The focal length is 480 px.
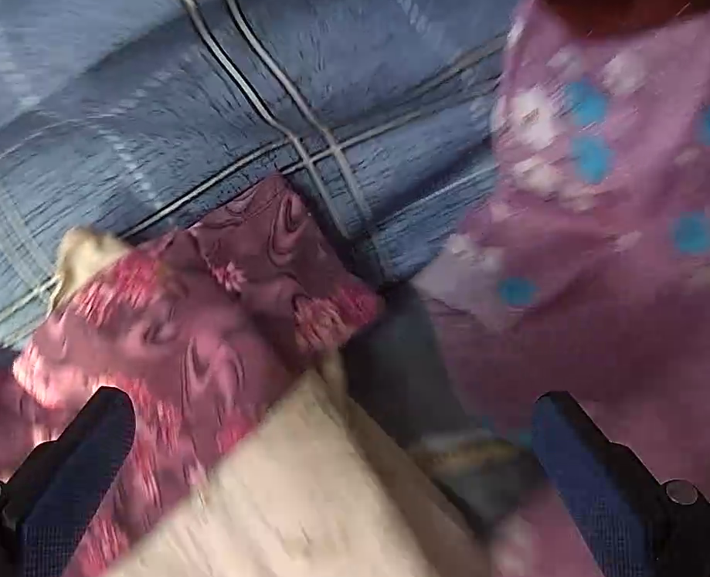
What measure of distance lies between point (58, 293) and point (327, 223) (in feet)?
0.434

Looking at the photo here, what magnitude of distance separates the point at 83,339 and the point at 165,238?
5.9 centimetres

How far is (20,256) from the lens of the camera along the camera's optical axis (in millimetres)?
183

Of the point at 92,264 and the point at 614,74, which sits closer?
the point at 614,74

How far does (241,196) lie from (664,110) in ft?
0.594

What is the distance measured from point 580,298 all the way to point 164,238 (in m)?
0.185

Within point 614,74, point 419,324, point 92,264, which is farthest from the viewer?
point 419,324

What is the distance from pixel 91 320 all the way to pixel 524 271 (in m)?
0.196

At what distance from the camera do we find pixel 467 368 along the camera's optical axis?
212 mm

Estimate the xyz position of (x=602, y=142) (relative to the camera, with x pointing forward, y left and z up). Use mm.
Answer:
(174, -105, 59)

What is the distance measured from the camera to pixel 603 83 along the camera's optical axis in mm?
162

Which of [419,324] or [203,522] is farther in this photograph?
[419,324]

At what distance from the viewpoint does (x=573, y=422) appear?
9.1cm

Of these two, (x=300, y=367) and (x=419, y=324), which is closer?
(x=300, y=367)

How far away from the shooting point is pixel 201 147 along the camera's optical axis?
182 millimetres

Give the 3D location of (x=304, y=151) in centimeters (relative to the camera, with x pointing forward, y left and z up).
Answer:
(19.7, 2.2, 5.9)

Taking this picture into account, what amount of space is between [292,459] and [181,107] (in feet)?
0.455

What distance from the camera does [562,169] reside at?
0.191 metres

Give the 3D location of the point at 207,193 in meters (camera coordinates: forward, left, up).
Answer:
(0.196, 0.064, 0.041)

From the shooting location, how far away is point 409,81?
19.0cm

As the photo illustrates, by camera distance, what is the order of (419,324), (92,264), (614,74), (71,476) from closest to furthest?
(71,476)
(614,74)
(92,264)
(419,324)

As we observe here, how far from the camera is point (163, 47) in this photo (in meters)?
0.147

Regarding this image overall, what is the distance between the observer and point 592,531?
76mm
